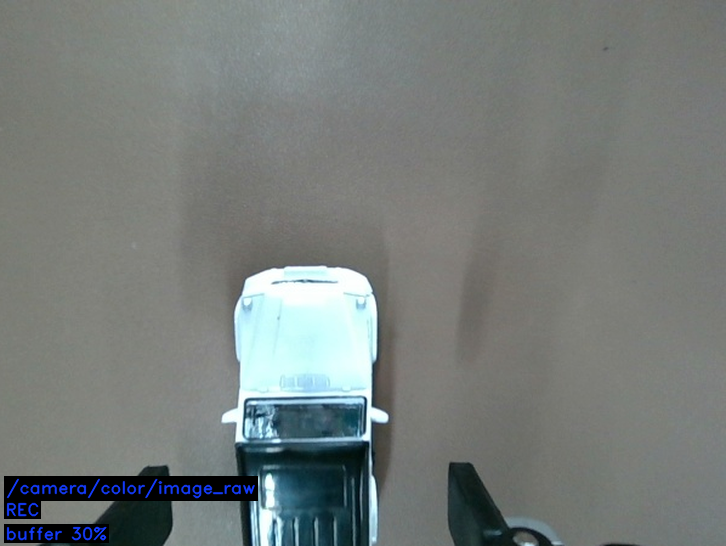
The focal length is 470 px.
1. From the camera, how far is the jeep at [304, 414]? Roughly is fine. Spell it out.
fifteen centimetres
